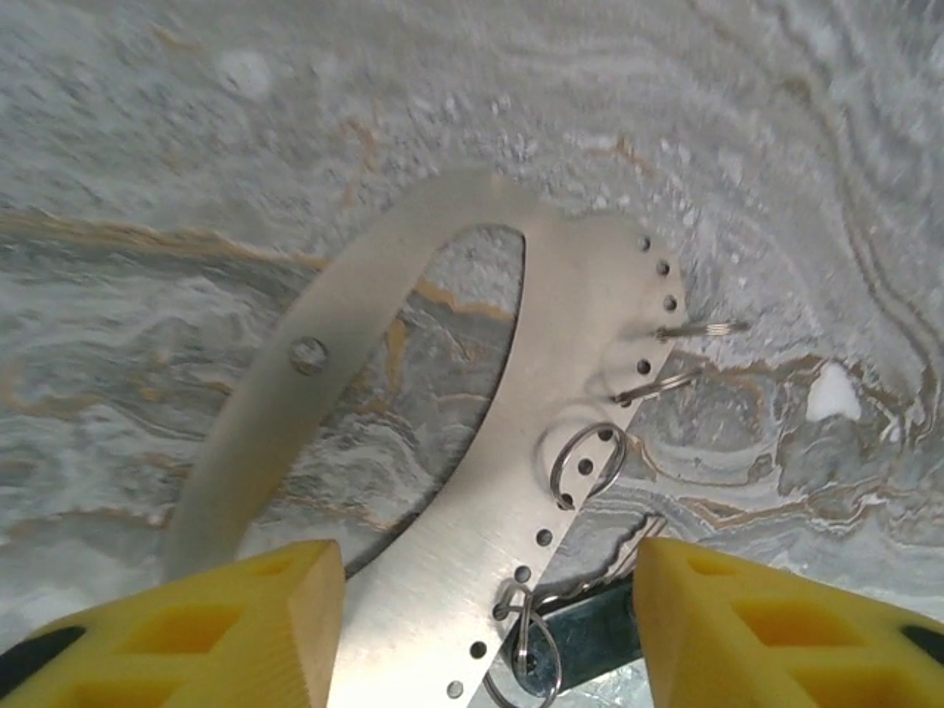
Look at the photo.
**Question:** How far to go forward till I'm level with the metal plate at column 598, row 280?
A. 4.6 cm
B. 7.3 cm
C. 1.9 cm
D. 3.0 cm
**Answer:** B. 7.3 cm

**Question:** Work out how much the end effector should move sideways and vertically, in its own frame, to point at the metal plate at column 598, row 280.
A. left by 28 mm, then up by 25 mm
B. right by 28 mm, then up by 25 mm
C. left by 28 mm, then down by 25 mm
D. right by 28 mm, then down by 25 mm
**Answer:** B. right by 28 mm, then up by 25 mm

